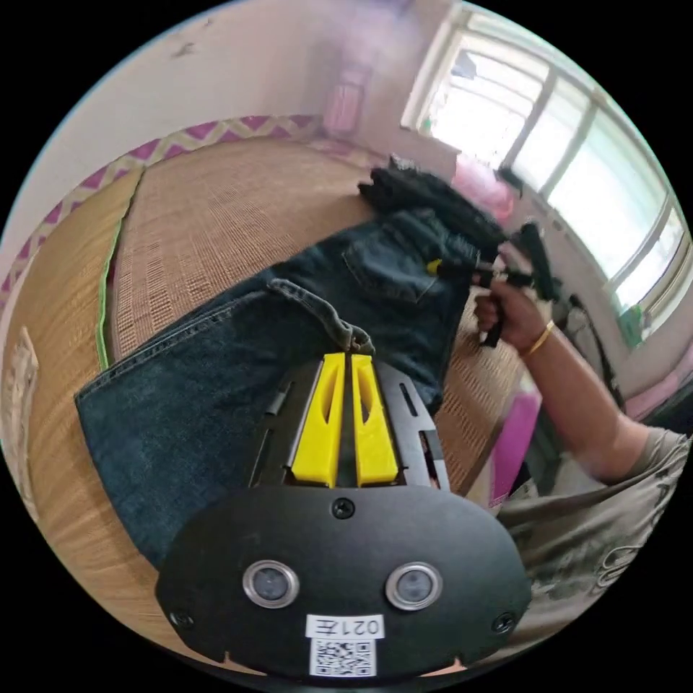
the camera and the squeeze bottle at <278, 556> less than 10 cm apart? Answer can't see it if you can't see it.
can't see it
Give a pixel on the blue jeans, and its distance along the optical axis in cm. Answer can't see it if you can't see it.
<217, 361>, 24 cm
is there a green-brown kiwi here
Nope
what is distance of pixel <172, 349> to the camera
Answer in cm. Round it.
22
